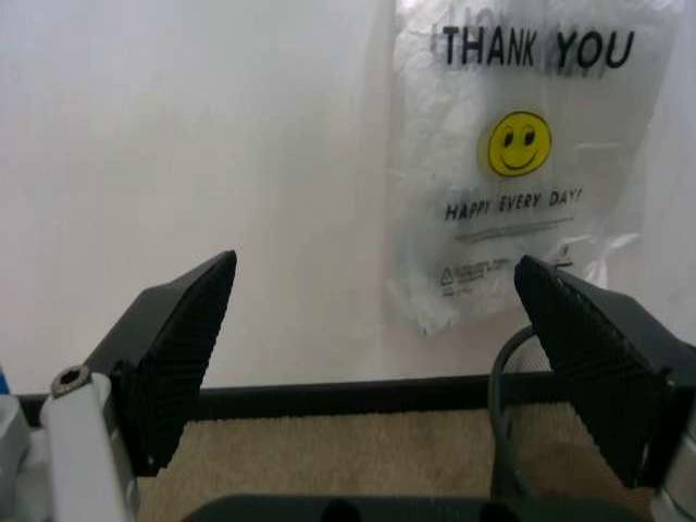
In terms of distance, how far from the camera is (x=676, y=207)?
528 mm

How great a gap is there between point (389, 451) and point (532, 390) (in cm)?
27.1

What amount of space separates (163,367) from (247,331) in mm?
502

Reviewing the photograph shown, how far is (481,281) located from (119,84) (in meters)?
0.500

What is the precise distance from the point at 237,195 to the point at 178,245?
0.109 meters

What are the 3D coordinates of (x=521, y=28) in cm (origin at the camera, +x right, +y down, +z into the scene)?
(20.0, -20.1, 40.3)

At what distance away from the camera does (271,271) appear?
1.752 ft

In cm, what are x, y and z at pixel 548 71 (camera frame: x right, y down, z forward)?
(24.6, -17.5, 42.8)

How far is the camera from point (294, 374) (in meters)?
0.597

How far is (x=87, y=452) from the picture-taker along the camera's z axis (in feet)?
0.199

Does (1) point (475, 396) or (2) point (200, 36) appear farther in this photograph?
(1) point (475, 396)

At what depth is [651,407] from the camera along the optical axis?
7.1 centimetres

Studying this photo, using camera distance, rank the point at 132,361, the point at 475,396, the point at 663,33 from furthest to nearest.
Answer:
the point at 475,396, the point at 663,33, the point at 132,361

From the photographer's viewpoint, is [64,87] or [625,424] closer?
[625,424]

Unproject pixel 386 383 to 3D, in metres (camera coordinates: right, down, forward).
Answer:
(0.069, 0.156, 0.609)

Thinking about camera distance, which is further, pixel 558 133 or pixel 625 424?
pixel 558 133

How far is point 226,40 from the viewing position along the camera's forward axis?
1.419ft

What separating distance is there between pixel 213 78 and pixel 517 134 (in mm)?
384

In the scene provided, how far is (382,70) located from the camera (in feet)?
1.482

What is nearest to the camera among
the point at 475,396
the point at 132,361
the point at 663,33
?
the point at 132,361

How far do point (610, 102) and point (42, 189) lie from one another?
75.9 centimetres

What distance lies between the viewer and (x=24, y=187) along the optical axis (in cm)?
48.1

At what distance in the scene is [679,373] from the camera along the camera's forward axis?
7.0 centimetres
